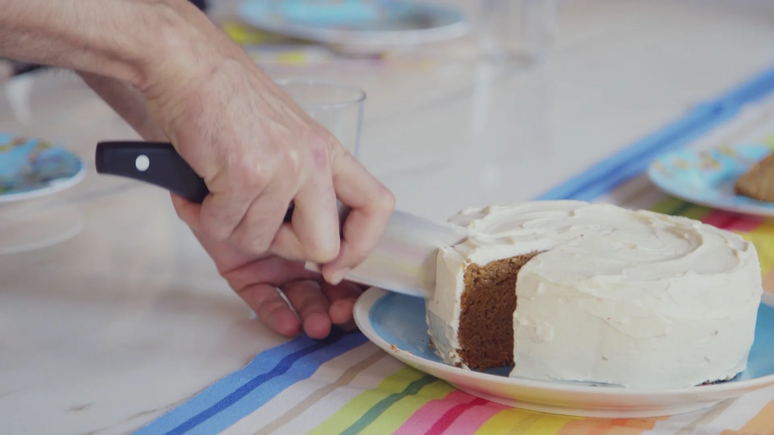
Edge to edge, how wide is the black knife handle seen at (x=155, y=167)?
roughly 2.5 cm
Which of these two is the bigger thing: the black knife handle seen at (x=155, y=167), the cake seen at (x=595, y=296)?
the cake
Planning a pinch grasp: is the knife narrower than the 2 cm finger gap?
No
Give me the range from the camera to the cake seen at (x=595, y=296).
78.8 cm, roughly.
